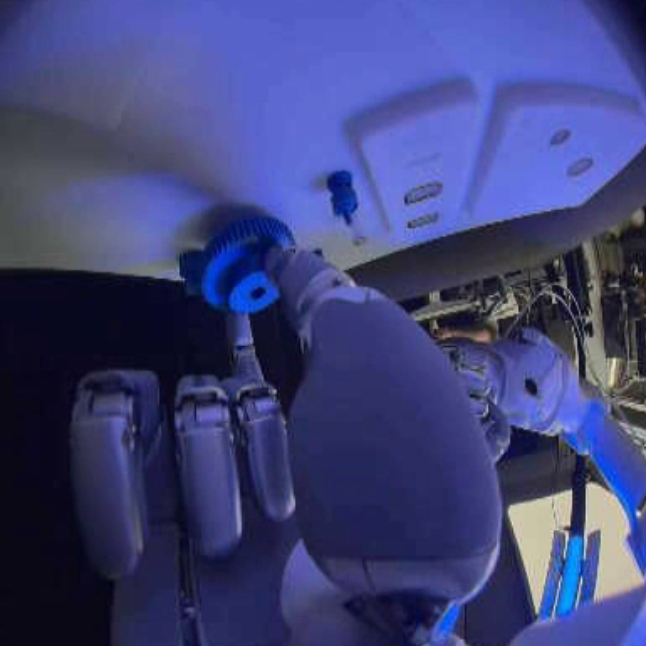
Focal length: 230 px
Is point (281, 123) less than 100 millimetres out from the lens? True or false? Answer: True.
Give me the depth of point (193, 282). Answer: The camera is 131 millimetres from point (193, 282).
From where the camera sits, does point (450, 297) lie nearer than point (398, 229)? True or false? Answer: False.
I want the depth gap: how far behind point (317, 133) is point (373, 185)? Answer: It's 31 millimetres deeper.
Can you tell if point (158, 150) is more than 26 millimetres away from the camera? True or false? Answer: True.
